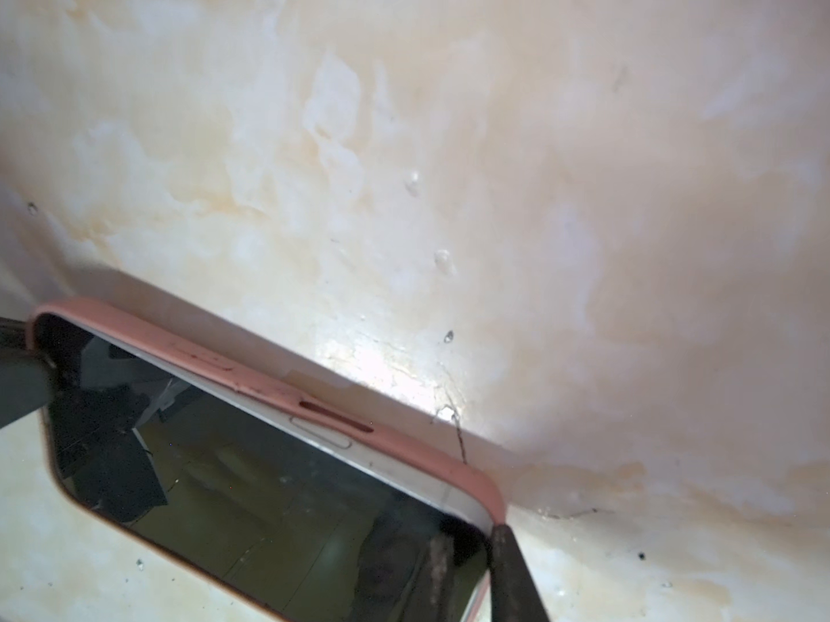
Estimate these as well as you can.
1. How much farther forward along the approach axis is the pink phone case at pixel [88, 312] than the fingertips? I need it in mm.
41
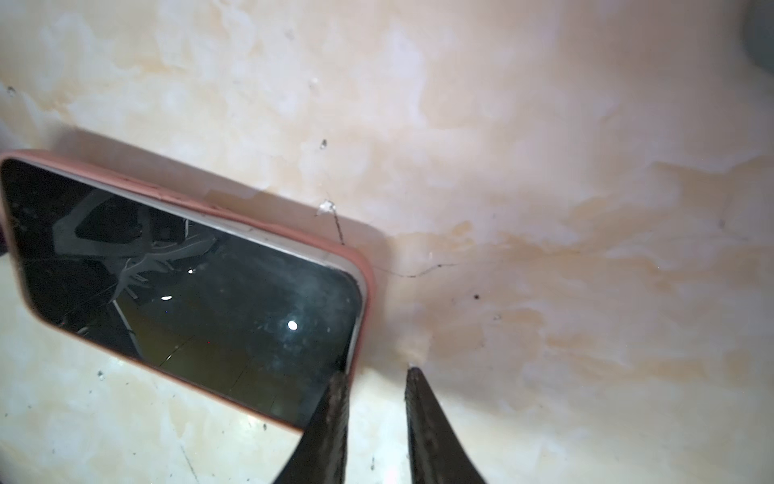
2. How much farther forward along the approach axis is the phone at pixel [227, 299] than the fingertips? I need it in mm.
21
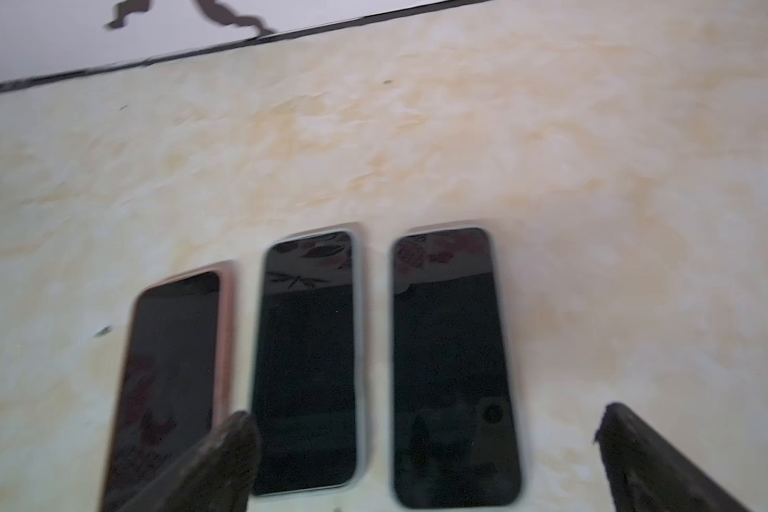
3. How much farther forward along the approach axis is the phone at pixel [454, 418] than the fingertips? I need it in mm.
68
